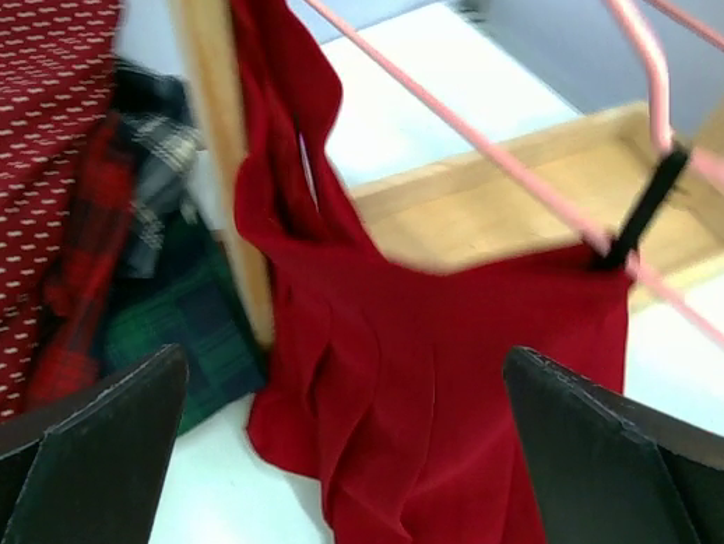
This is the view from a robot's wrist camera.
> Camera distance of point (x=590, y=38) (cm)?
78.3 cm
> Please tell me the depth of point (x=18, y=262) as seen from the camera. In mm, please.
362 mm
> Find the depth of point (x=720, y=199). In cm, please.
61.5 cm
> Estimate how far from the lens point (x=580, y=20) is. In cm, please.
78.1 cm
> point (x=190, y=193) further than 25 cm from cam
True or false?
true
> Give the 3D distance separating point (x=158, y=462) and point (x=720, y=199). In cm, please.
67.9 cm
